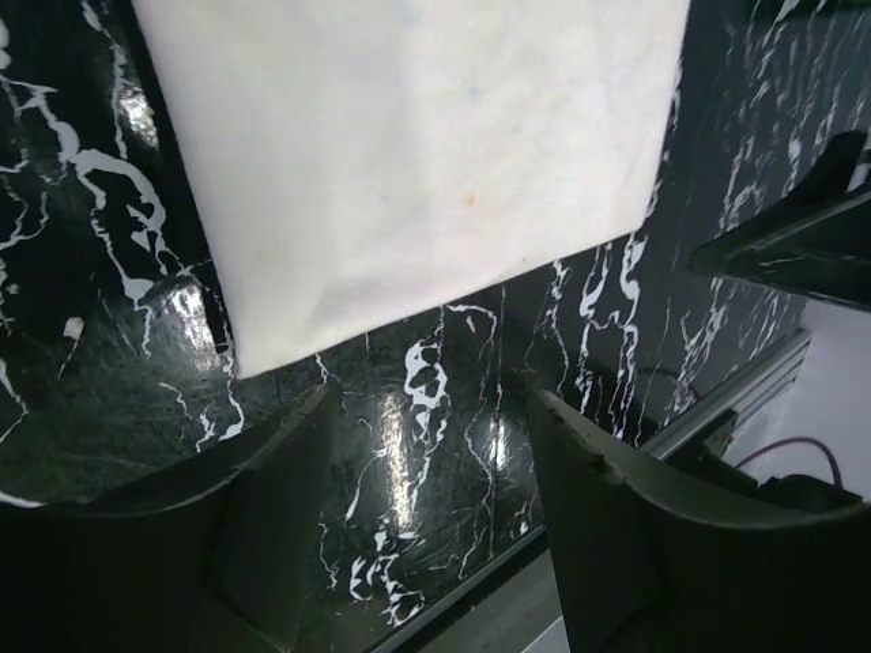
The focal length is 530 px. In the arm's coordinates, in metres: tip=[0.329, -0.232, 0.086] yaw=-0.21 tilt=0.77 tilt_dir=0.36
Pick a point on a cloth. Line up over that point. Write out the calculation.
Cloth: pixel (391, 157)
Spot straight below the gripper: (323, 321)
Offset right in the image ≈ 0.037 m
Offset up in the image ≈ 0.053 m
Image right, in the arm's axes = (cos(yaw), sin(yaw)) = (cos(-0.21), sin(-0.21)) = (0.978, -0.208)
Image up, in the arm's axes = (-sin(yaw), cos(yaw)) = (0.208, 0.978)
Move = offset right · image right + offset up · image up = 0.037 · (0.978, -0.208) + 0.053 · (0.208, 0.978) = (0.047, 0.044) m
Goal = tip + move = (0.329, -0.232) + (0.047, 0.044) = (0.376, -0.188) m
Distance to move = √(0.047² + 0.044²) = 0.064 m
Lined up already (within 0.02 m)? 0.064 ≥ 0.02, so no
